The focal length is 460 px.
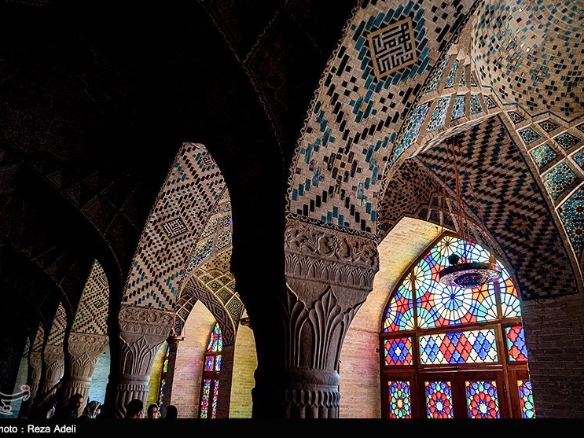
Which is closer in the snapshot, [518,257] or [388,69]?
[388,69]

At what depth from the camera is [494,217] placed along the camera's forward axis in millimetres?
6559

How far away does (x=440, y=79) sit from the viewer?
4.32 meters

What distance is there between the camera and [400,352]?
9563 mm

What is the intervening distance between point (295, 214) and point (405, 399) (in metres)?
7.30

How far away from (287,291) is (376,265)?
2.46 feet

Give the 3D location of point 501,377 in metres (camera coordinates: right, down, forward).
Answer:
(3.43, 2.61, 7.56)

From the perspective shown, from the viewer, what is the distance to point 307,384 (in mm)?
2825

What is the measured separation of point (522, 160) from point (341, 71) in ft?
12.2

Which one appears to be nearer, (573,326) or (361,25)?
(361,25)

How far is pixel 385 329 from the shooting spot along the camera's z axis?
396 inches

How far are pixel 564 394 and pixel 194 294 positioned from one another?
8.95 m

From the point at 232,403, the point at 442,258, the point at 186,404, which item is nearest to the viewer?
the point at 442,258

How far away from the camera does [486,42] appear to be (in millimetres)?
4514

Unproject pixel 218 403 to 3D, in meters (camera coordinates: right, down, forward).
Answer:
(-2.02, 5.05, 12.73)

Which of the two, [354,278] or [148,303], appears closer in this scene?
[354,278]

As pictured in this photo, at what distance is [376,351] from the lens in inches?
392

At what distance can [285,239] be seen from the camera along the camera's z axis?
3038 mm

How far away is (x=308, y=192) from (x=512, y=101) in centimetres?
339

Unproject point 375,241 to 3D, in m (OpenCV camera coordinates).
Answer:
(0.61, 0.16, 3.41)

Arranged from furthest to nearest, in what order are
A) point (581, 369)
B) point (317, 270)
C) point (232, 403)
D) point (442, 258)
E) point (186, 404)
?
point (186, 404), point (232, 403), point (442, 258), point (581, 369), point (317, 270)

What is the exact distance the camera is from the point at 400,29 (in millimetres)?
3212

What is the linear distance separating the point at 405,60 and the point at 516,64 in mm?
2377
